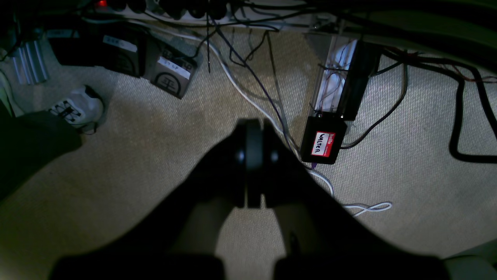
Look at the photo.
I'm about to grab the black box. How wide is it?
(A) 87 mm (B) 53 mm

(A) 87 mm

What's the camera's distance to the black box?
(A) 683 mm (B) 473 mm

(B) 473 mm

